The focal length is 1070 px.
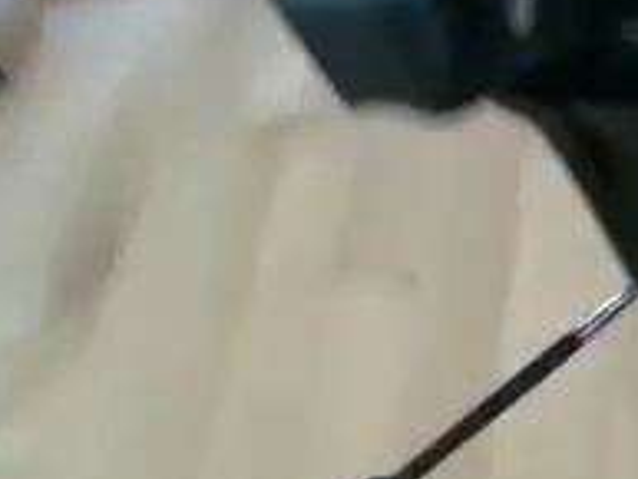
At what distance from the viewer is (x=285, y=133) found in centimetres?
59.3

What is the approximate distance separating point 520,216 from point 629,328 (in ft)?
0.277

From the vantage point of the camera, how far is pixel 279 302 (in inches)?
20.67

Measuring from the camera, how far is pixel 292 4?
24.6 centimetres

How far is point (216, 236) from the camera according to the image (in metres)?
0.576

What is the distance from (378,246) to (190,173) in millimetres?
149

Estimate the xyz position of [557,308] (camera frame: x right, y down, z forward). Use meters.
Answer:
(0.099, 0.029, 0.435)

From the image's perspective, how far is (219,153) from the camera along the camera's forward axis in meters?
0.613

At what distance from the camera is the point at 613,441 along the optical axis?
38.7cm

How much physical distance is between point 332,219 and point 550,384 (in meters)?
0.161

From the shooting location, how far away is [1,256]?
667mm

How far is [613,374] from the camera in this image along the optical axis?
0.404 m

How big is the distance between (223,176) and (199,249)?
0.153 ft

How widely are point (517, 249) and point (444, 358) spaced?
58 mm

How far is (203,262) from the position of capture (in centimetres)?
56.9

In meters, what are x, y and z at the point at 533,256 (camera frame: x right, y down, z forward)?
(0.094, 0.007, 0.458)

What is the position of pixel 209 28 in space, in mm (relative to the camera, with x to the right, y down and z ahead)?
(-61, -127, 689)

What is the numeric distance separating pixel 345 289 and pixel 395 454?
9.6 centimetres
